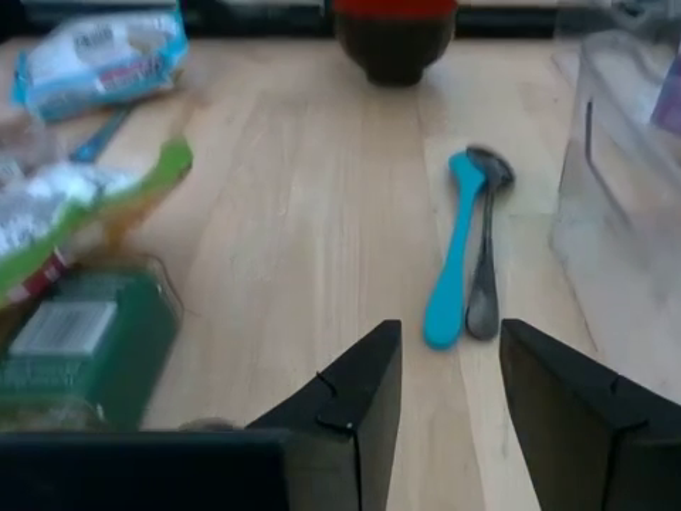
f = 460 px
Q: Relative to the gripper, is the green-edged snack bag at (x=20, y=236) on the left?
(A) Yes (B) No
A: A
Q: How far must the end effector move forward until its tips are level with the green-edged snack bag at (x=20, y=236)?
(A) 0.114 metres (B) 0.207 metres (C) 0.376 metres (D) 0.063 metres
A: D
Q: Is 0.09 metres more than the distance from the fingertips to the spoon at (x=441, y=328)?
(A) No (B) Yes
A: A
